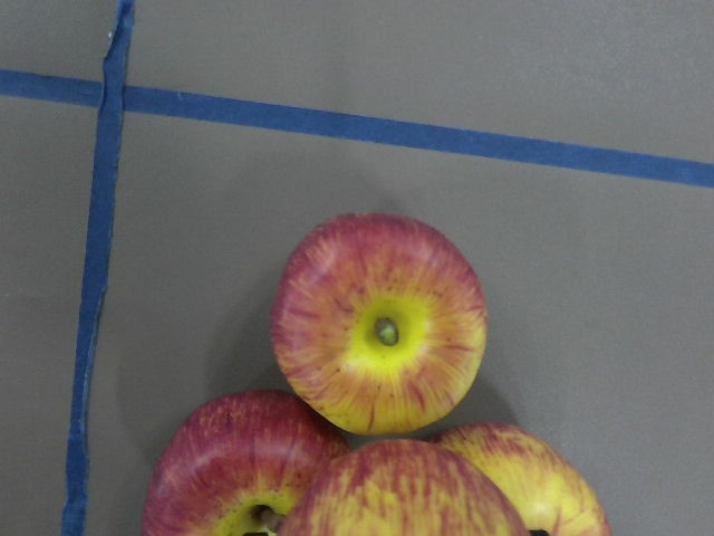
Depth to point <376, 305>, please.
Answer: about 15.2 cm
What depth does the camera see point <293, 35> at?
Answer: about 19.8 cm
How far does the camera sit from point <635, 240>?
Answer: about 21.2 cm
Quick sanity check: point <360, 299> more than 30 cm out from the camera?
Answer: nope
